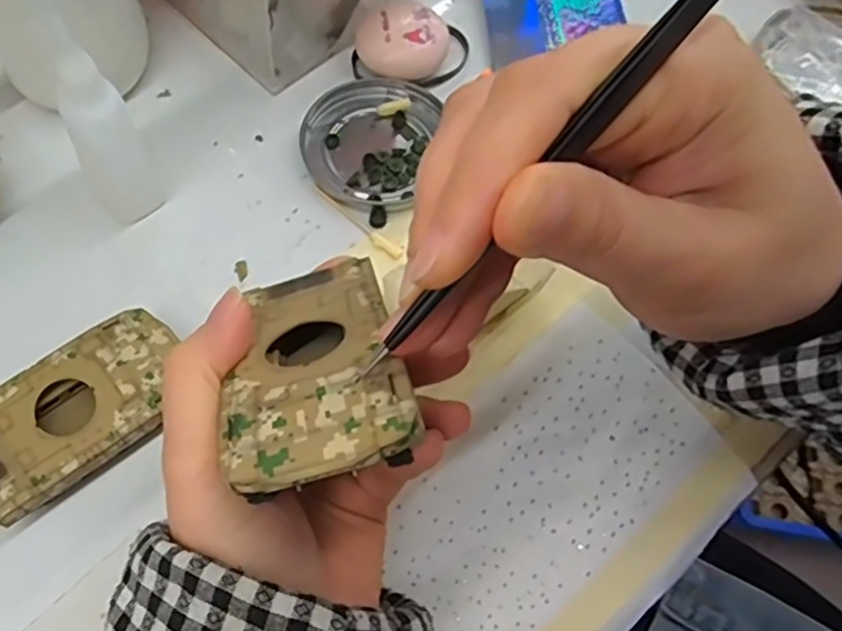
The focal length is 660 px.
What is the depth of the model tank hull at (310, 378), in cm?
18.7
